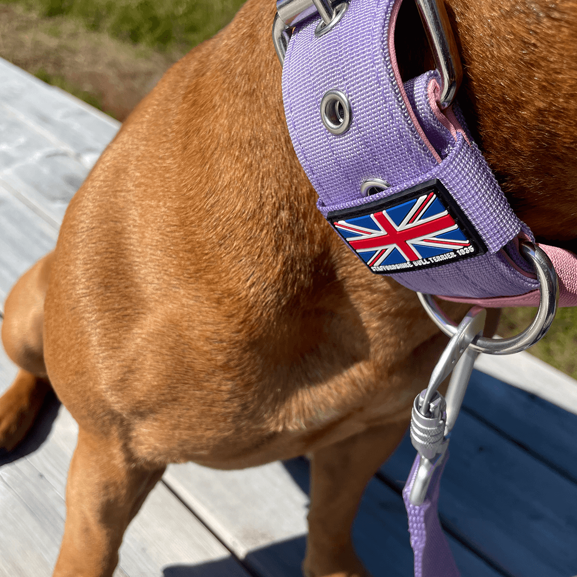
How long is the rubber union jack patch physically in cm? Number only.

4.5

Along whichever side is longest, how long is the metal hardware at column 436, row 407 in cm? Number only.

7.6

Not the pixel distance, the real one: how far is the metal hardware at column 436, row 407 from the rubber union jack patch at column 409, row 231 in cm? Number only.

7.5

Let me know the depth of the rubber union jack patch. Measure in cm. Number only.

32.0

